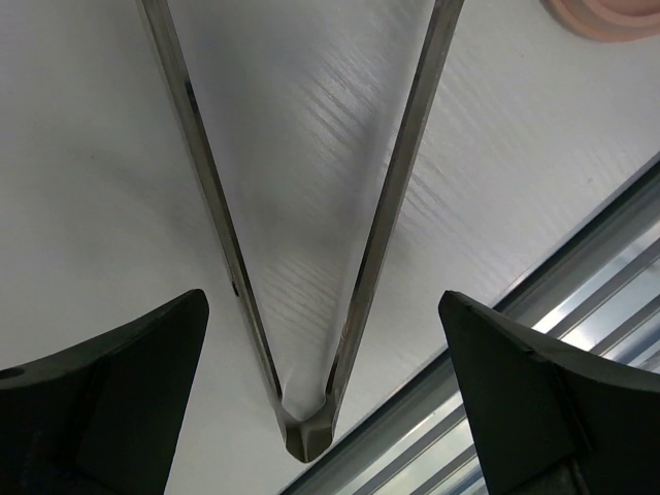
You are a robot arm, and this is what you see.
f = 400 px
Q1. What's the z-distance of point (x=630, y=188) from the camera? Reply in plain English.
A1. The z-distance from the camera to point (x=630, y=188) is 18.3 centimetres.

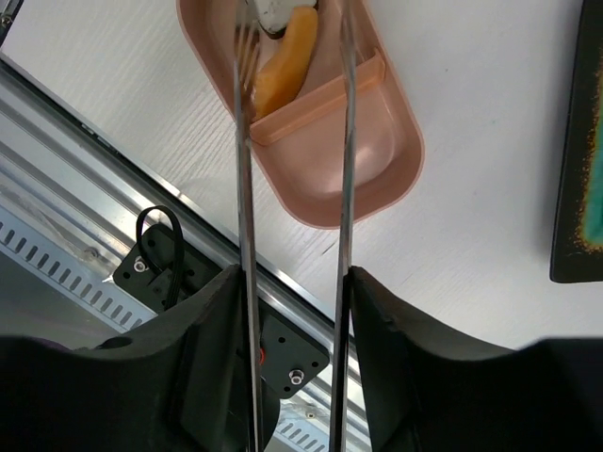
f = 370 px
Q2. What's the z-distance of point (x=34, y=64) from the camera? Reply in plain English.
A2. The z-distance from the camera to point (x=34, y=64) is 26.5 centimetres.

